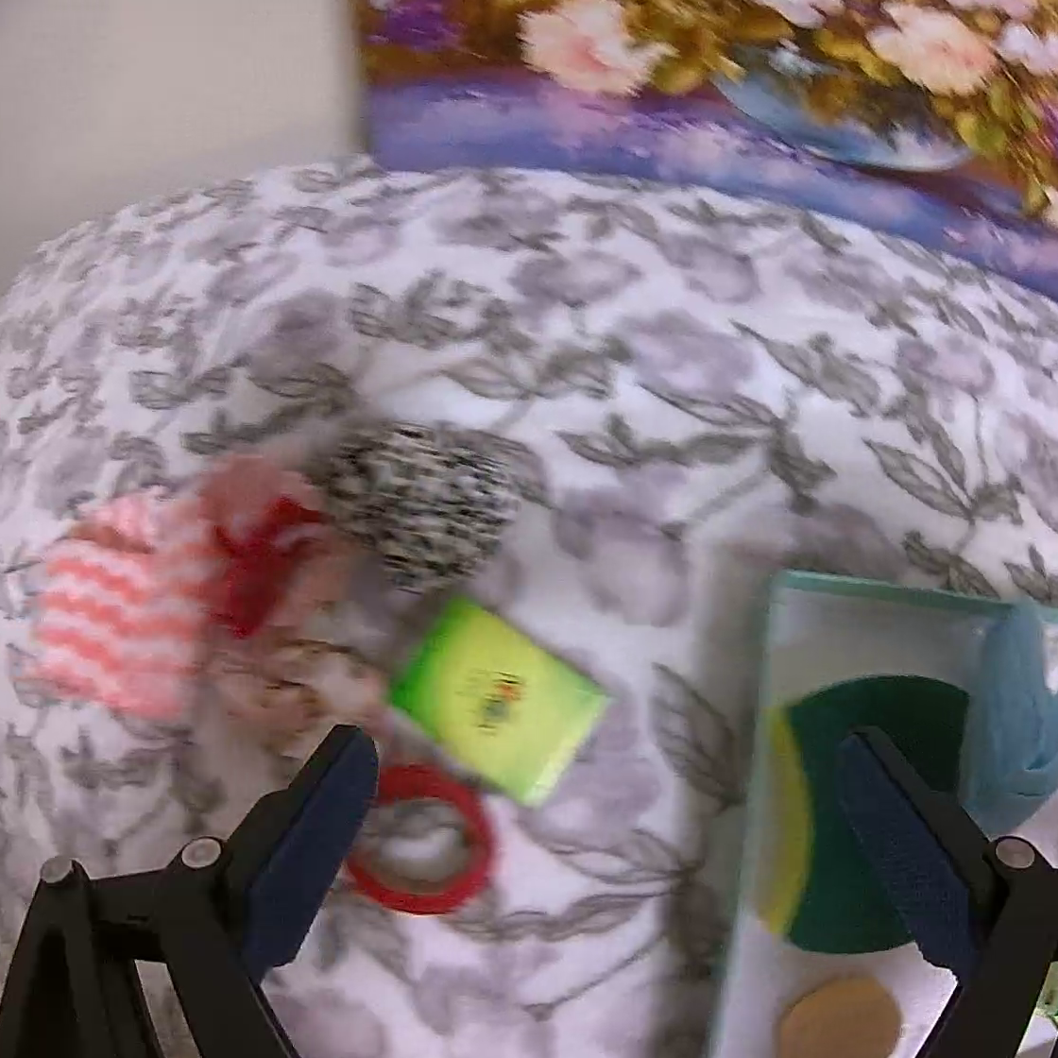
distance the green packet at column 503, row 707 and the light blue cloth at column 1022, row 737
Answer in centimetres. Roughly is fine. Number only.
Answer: 17
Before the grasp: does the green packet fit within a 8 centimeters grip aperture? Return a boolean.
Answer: True
